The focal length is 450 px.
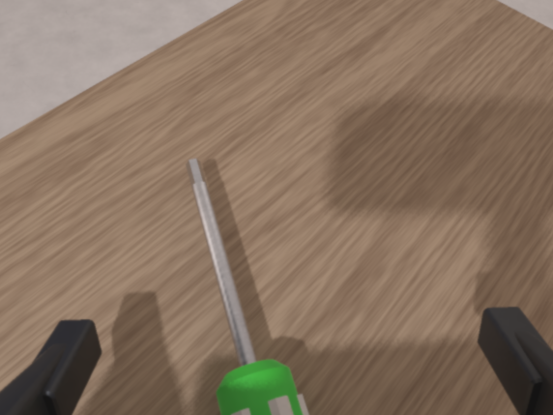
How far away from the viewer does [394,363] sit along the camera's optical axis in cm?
13.4

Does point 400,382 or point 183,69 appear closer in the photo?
point 400,382

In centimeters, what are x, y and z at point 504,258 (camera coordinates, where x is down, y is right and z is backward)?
(1.8, 7.8, -15.6)

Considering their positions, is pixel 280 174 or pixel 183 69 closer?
pixel 280 174

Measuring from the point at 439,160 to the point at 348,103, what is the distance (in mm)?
43

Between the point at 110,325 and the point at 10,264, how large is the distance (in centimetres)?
3.8

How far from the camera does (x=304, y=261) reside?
148 mm

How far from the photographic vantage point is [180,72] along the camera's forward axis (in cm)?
18.9

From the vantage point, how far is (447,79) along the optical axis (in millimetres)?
201

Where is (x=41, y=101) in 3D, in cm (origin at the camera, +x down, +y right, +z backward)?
(-23.8, -52.7, -100.8)

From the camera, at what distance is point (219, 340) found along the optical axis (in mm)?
133

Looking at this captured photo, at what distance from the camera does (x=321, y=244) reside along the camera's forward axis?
152 millimetres

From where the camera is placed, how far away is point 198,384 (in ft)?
0.413

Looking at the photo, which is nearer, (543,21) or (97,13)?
(97,13)

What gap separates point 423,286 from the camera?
0.484 feet

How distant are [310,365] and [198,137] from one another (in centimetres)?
9.1

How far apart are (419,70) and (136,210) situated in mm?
137

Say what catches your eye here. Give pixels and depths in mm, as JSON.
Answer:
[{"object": "screwdriver", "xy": [254, 384], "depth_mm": 108}]
